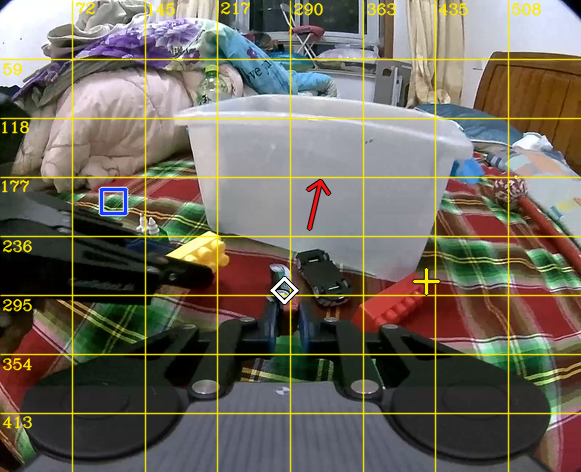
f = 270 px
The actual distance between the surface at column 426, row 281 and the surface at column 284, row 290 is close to 163 millimeters.
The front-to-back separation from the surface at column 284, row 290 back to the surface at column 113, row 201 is 227 millimeters.
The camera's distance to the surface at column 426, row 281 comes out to 231 millimeters.
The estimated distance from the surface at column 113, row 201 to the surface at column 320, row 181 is 343 millimeters.
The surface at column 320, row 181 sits 211 millimeters from the camera.
